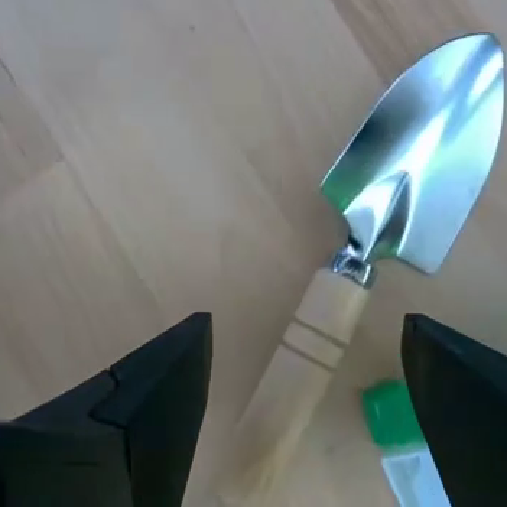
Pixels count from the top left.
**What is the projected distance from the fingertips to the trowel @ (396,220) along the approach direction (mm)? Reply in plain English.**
Ignoring sideways offset, the trowel @ (396,220) is ahead of the fingertips along the gripper's pointing direction by 28 mm.

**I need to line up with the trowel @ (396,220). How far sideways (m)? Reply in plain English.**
The left/right gap between the gripper fingers and the trowel @ (396,220) measures 0.027 m to the right.

